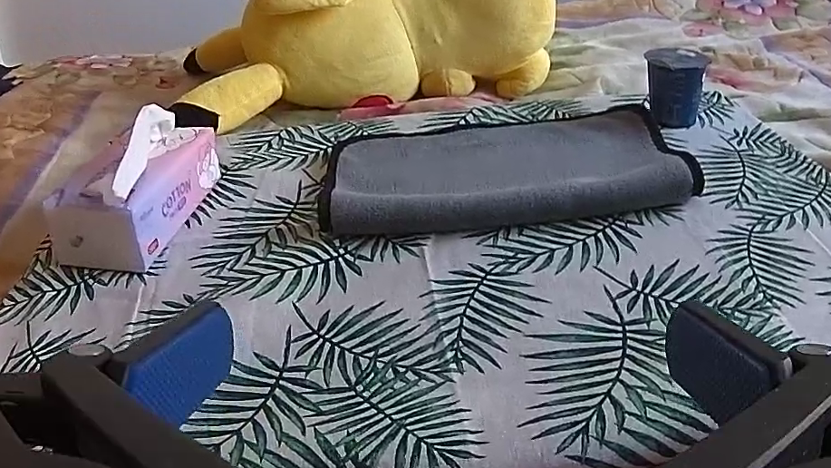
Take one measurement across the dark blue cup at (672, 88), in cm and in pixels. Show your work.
Physical size ≈ 5.4 cm
Endpoints: (648, 89), (703, 87)
Size in pixels = √((703 - 648)² + (89 - 87)²) = 55 px
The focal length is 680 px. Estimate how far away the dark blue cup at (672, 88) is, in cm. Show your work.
Distance from the camera = focal length · physical size / size in pixels = 680 · 5.4 / 55 = 66.8 cm
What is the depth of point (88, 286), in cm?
43.4
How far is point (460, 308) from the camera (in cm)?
40.4
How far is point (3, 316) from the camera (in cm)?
39.4
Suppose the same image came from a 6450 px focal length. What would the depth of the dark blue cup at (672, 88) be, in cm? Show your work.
Distance from the camera = focal length · physical size / size in pixels = 6450 · 5.4 / 55 = 633.3 cm
